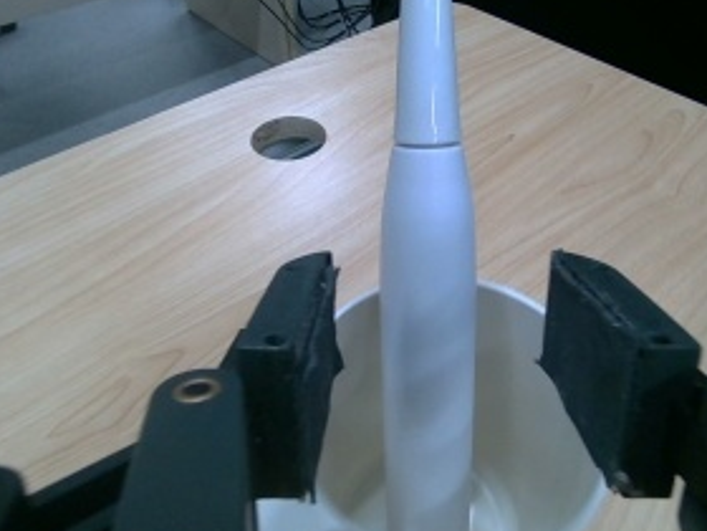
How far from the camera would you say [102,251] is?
0.299 metres

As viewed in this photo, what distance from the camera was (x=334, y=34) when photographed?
5.816ft

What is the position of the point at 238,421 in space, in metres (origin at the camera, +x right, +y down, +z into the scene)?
(-0.013, 0.018, 0.064)

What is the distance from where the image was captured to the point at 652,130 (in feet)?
1.174

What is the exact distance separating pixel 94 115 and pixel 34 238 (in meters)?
1.386

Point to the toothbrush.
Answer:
[427, 342]

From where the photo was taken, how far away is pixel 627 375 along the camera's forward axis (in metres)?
0.070

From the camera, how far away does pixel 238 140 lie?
0.365m

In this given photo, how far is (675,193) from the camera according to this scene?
0.315m

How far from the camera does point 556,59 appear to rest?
1.392 feet

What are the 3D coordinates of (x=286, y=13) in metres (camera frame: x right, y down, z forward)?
(-0.187, -0.711, 1.560)

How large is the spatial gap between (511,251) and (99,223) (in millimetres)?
228

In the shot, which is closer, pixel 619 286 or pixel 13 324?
pixel 619 286

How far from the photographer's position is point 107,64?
5.630 feet

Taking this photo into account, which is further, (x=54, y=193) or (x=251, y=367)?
(x=54, y=193)

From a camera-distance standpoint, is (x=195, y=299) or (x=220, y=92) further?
(x=220, y=92)

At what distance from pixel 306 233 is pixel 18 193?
177 millimetres

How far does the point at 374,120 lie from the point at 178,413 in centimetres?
33.3
